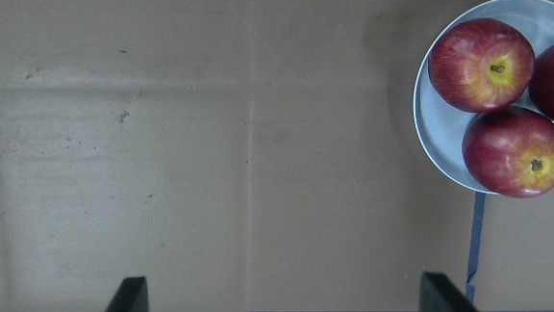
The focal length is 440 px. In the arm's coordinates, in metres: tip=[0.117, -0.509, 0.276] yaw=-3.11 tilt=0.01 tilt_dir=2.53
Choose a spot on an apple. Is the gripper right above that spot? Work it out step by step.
Apple: at (482, 61)
Going straight down, the gripper lands at: (259, 156)
Gap right in the picture ≈ 0.176 m
Gap up in the picture ≈ 0.085 m
Picture right, in the arm's axes = (cos(yaw), sin(yaw)) = (cos(-3.11), sin(-3.11)) = (-1.000, -0.032)
Picture up, in the arm's axes = (-sin(yaw), cos(yaw)) = (0.032, -1.000)
Move = gap right · picture right + gap up · picture up = 0.176 · (-1.000, -0.032) + 0.085 · (0.032, -1.000) = (-0.173, -0.091) m
New position = tip + move = (0.117, -0.509) + (-0.173, -0.091) = (-0.056, -0.600) m
Length of the move = √((-0.173)² + (-0.091)²) = 0.195 m
Lined up (within 0.02 m)? 0.195 ≥ 0.02, so no
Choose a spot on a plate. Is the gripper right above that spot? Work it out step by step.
Plate: at (441, 123)
Going straight down, the gripper lands at: (259, 156)
Gap right in the picture ≈ 0.173 m
Gap up in the picture ≈ 0.029 m
Picture right, in the arm's axes = (cos(yaw), sin(yaw)) = (cos(-3.11), sin(-3.11)) = (-1.000, -0.032)
Picture up, in the arm's axes = (-sin(yaw), cos(yaw)) = (0.032, -1.000)
Move = gap right · picture right + gap up · picture up = 0.173 · (-1.000, -0.032) + 0.029 · (0.032, -1.000) = (-0.172, -0.035) m
New position = tip + move = (0.117, -0.509) + (-0.172, -0.035) = (-0.055, -0.544) m
Length of the move = √((-0.172)² + (-0.035)²) = 0.176 m
Lined up (within 0.02 m)? 0.176 ≥ 0.02, so no
